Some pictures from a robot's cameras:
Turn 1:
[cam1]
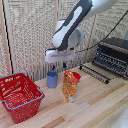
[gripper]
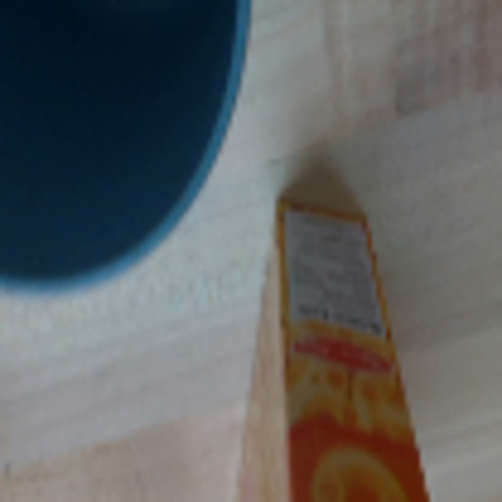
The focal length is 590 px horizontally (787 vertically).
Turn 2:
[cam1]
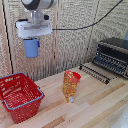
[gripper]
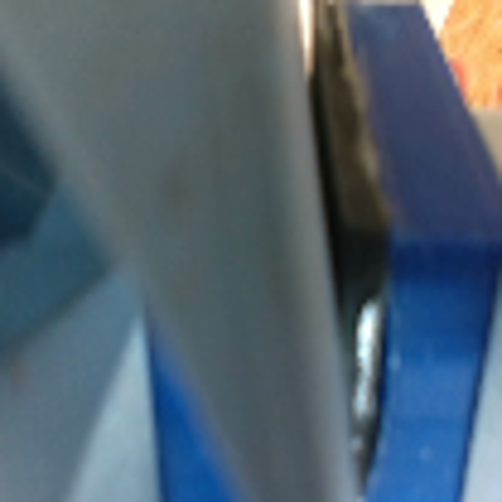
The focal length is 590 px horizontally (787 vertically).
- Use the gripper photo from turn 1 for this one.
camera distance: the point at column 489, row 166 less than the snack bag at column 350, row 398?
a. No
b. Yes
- a
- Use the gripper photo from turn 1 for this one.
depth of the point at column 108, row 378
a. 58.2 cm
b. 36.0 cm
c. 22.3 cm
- c
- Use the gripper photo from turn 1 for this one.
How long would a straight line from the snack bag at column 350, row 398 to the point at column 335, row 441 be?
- 1.3 cm
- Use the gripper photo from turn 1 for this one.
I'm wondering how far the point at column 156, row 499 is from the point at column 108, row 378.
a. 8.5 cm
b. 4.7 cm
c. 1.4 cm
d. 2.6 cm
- b
